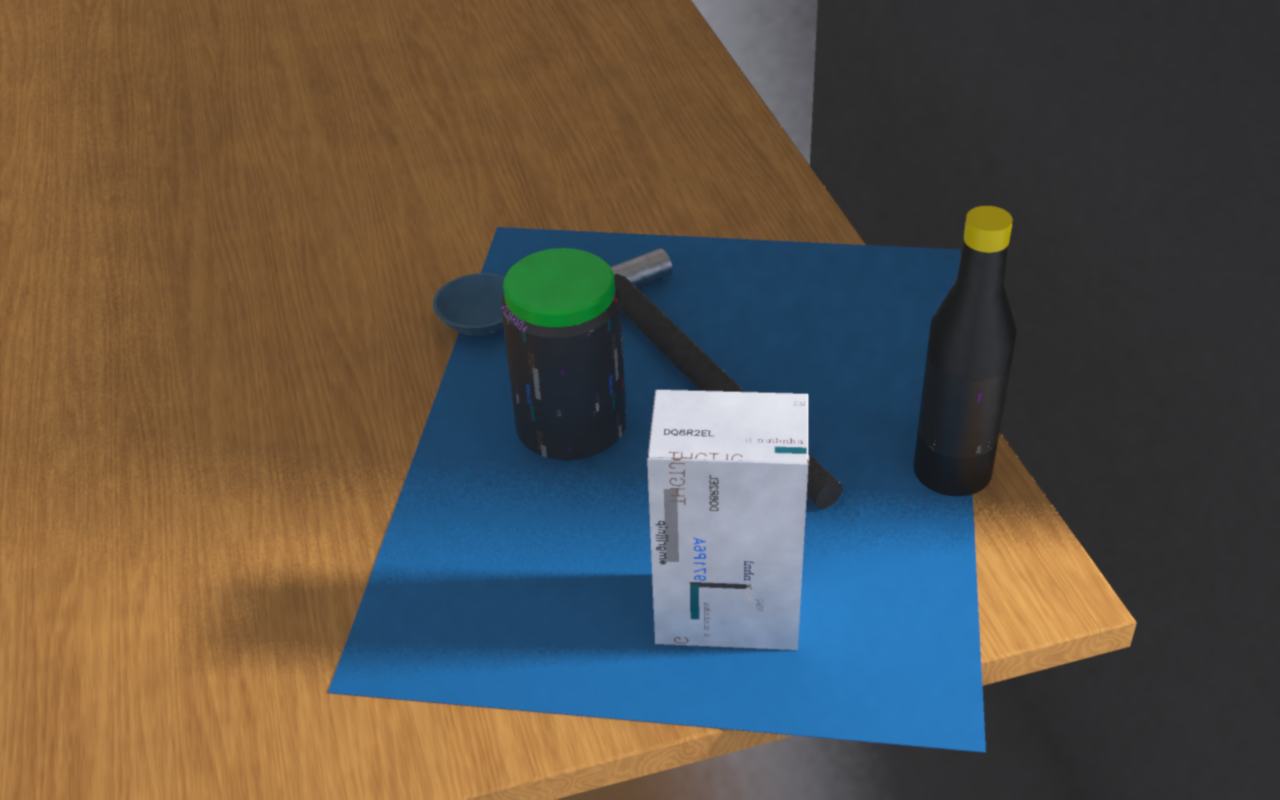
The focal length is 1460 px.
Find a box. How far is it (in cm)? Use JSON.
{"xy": [728, 517], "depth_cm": 91.9}
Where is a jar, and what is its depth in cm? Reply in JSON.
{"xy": [565, 353], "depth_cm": 107.1}
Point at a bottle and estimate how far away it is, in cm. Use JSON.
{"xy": [968, 364], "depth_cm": 102.1}
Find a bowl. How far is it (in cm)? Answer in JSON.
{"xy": [471, 303], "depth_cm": 129.9}
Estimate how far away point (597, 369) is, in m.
1.092
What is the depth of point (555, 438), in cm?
112.7
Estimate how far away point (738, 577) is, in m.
0.955
